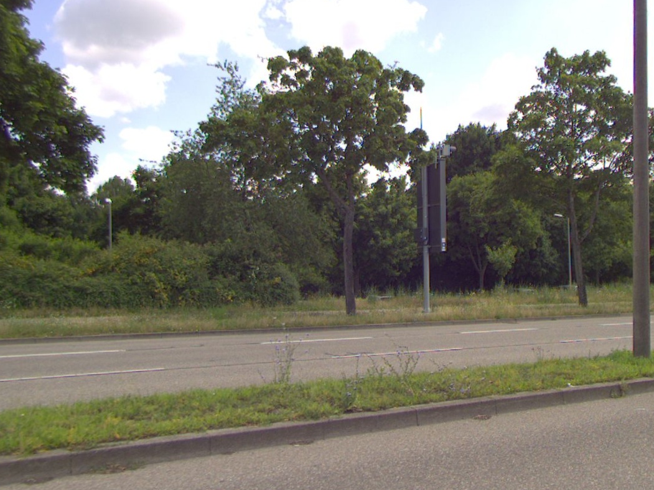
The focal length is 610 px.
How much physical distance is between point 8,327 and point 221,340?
5.66 meters

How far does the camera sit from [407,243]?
1896 inches

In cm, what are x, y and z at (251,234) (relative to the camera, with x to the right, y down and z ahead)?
(-321, -41, 2642)

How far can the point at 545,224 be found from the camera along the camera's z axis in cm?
5579

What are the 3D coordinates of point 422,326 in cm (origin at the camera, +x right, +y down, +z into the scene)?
(282, 231, 1780)

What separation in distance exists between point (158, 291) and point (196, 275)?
1.76 metres

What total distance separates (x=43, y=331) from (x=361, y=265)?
32636 millimetres

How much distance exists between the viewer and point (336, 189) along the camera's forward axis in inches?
886

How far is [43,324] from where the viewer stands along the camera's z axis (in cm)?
1587

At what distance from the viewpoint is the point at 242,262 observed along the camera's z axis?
26.5 meters

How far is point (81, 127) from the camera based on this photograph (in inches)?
704

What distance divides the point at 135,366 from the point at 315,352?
10.3 ft

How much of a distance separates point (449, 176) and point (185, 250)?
30.3 metres

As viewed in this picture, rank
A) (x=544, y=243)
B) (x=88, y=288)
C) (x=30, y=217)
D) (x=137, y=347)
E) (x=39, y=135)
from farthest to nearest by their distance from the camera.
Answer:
(x=544, y=243)
(x=30, y=217)
(x=88, y=288)
(x=39, y=135)
(x=137, y=347)

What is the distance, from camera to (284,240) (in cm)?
2778

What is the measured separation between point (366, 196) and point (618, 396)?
38.5 meters

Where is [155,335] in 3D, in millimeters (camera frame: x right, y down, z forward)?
(-4398, 2239, 15916)

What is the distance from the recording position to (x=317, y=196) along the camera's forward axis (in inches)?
931

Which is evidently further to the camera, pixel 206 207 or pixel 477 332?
pixel 206 207

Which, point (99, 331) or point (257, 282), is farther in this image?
point (257, 282)

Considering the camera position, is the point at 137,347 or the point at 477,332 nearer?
the point at 137,347

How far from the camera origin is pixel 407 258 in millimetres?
47523

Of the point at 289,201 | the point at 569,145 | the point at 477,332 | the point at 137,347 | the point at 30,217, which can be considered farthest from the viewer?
the point at 30,217
